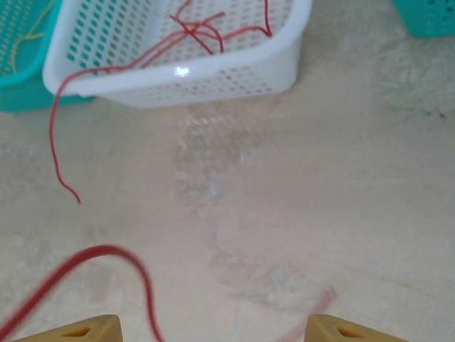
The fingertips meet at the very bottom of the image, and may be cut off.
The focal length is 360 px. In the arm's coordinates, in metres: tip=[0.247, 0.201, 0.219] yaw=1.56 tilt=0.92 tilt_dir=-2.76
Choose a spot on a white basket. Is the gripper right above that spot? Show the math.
White basket: at (108, 21)
Going straight down, the gripper lands at: (341, 334)
Offset right in the picture ~ -0.202 m
Offset up in the picture ~ 0.331 m
Picture right, in the arm's axes = (cos(yaw), sin(yaw)) = (cos(1.56), sin(1.56)) = (0.011, 1.000)
Picture up, in the arm's axes = (-sin(yaw), cos(yaw)) = (-1.000, 0.011)
Move = offset right * picture right + offset up * picture up = -0.202 * (0.011, 1.000) + 0.331 * (-1.000, 0.011) = (-0.333, -0.198) m
Goal = tip + move = (0.247, 0.201) + (-0.333, -0.198) = (-0.086, 0.003) m
Length of the move = sqrt((-0.333)**2 + (-0.198)**2) = 0.387 m
Lined up (within 0.02 m)? 0.387 >= 0.02, so no
